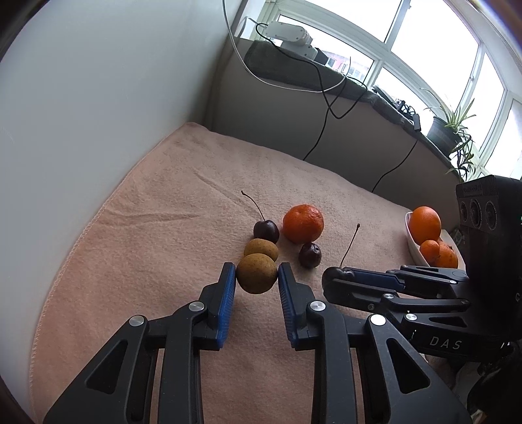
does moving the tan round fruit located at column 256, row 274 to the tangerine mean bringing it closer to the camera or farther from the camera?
farther
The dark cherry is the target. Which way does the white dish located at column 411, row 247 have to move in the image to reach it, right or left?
left
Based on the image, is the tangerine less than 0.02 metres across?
No
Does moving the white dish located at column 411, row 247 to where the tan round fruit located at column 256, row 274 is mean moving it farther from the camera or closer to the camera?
closer
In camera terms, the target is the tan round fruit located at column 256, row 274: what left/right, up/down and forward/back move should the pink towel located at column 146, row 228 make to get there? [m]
0.091 right, 0.026 down, 0.028 back
